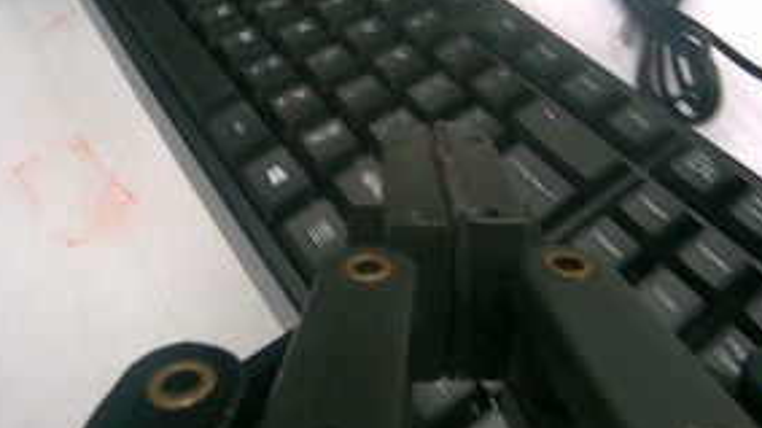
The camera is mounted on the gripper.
**If this photo were flipped horizontally, which side would the Shift key seen at [556, 133] be on, left or right?**
Left.

**If the gripper is at the image centre, which way, left or right, must it move in the image to reach the Shift key seen at [556, 133]?**
Right.

